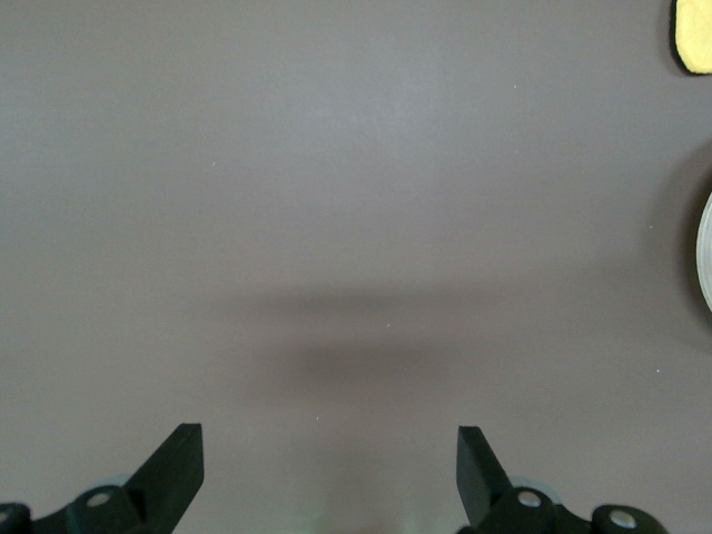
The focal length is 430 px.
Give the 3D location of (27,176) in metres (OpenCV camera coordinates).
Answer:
(-0.417, -0.120, 0.536)

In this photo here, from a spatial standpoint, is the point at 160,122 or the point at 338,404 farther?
the point at 338,404

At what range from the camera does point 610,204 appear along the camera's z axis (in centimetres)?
52.5

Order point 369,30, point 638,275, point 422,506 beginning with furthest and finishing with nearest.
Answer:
point 422,506 > point 638,275 > point 369,30

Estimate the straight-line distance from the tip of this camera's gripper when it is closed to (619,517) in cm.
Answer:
9.7

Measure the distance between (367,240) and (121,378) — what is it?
15.18 inches

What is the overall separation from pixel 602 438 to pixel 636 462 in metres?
0.06

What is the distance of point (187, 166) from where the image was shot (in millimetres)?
529

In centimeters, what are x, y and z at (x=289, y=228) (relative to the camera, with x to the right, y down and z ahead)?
(-8.7, -5.4, 53.8)

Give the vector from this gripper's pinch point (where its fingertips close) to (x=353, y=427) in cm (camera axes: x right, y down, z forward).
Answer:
(0.2, 15.1, 42.5)

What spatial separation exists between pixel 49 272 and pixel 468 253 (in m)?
0.54

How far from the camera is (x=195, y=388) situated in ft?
1.92

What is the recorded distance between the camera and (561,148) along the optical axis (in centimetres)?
51.4

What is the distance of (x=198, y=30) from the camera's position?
49.9cm

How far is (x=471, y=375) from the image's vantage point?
0.57 metres

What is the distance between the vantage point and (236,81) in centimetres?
50.9

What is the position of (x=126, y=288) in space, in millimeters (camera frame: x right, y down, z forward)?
(-305, 22, 561)

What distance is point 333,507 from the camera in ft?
2.02

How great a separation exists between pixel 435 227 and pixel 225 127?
0.28 metres

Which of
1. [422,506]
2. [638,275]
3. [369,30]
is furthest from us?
[422,506]

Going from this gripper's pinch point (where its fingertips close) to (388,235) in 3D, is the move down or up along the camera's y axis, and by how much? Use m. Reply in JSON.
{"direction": "up", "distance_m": 0.108}

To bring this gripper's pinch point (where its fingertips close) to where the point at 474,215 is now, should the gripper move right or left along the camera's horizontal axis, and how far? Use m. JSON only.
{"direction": "right", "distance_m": 0.152}

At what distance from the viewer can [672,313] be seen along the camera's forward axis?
55.0 centimetres

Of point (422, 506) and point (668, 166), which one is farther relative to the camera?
point (422, 506)

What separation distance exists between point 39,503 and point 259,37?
2.349 ft

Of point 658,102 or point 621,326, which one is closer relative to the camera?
point 658,102

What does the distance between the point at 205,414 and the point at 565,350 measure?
0.49 metres
